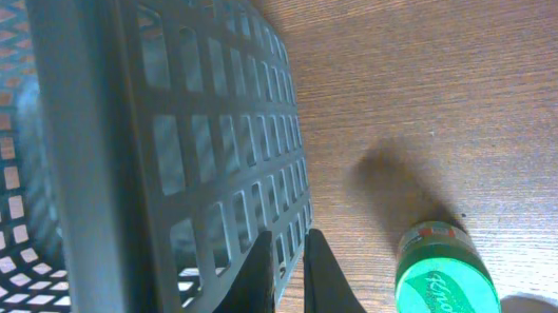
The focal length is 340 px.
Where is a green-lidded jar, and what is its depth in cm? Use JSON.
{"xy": [443, 280], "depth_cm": 22.7}
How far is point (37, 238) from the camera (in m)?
0.41
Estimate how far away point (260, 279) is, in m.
0.07
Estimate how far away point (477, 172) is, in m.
0.29
